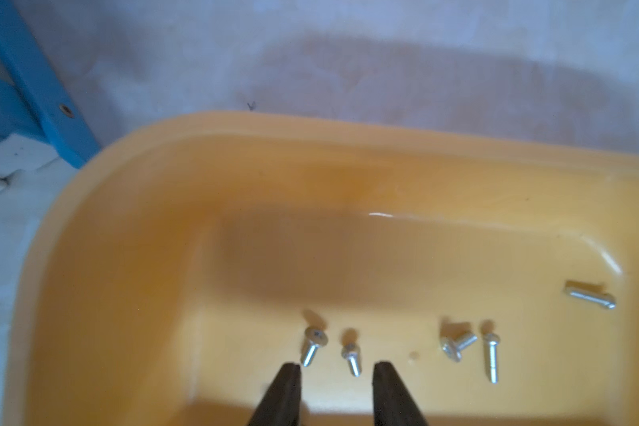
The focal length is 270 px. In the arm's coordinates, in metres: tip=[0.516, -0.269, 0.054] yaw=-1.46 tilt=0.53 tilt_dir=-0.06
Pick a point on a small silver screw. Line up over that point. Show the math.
Small silver screw: at (349, 353)
Going straight down, the gripper lands at: (326, 343)
Gap right in the image ≈ 0.011 m
Gap up in the image ≈ -0.004 m
Image right, in the arm's axes = (cos(yaw), sin(yaw)) = (cos(-1.46), sin(-1.46)) = (0.111, -0.994)
Image up, in the arm's axes = (-sin(yaw), cos(yaw)) = (0.994, 0.111)
Move = gap right · image right + gap up · image up = 0.011 · (0.111, -0.994) + (-0.004) · (0.994, 0.111) = (-0.003, -0.011) m
Target = tip + move = (0.516, -0.269) + (-0.003, -0.011) = (0.513, -0.280) m
Distance to move = √((-0.003)² + (-0.011)²) = 0.011 m
Lined up before the move (within 0.02 m)? 0.011 < 0.02, so yes
